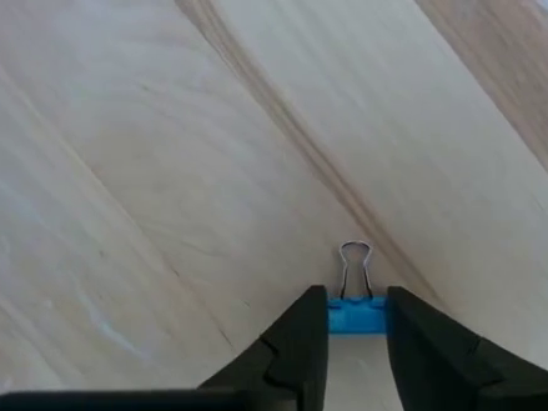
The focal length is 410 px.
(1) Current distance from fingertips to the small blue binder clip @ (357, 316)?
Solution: About 0.012 m
